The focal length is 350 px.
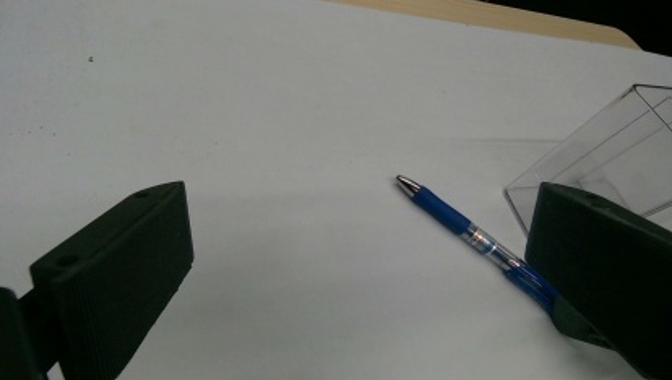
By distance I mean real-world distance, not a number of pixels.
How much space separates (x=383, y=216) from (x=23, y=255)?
17.9cm

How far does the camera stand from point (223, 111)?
227mm

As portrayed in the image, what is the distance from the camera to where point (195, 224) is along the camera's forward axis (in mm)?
182

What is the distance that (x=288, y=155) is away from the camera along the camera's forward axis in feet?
0.731

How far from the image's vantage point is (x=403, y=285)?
0.198 meters

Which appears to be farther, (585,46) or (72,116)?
(585,46)

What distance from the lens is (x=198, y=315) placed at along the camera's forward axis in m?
0.160

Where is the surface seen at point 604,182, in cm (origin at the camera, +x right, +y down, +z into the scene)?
(15.3, -0.4, 19.9)

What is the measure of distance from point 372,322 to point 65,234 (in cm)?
15.3

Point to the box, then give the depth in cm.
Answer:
(609,151), 19.4 cm

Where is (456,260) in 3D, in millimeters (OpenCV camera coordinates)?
(75, 44, 218)

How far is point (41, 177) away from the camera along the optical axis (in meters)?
0.171

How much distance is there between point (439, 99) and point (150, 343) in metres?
0.266

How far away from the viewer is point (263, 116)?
0.235 metres

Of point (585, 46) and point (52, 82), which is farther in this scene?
point (585, 46)

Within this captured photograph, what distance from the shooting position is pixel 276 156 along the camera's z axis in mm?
220

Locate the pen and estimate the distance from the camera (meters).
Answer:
(465, 229), 0.226 meters

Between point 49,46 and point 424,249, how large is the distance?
10.22 inches

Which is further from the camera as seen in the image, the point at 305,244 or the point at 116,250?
the point at 305,244
